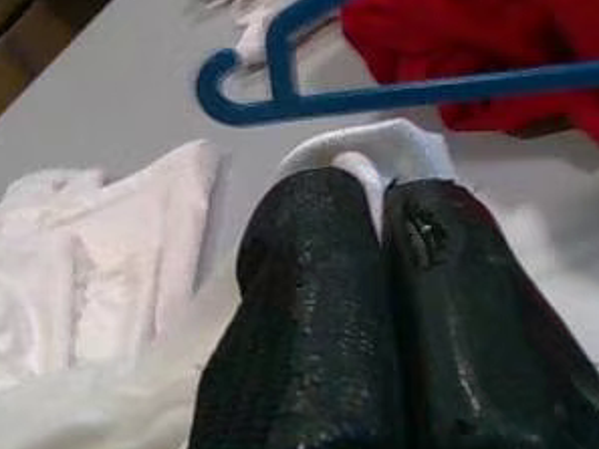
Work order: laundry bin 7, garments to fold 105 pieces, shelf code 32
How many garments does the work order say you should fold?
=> The work order says to fold 105 pieces.
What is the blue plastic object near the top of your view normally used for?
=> Hanging up clothes
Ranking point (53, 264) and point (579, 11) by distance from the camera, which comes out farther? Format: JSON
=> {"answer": "point (53, 264)"}
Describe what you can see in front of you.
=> Two dark gripper fingers reach over a pale surface with white cloths on it, with a blue plastic hanger and a crumpled red cloth beyond them.
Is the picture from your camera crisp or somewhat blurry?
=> It is somewhat blurry, with soft edges and little fine detail.
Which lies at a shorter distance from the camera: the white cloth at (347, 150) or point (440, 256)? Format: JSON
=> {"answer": "point (440, 256)"}
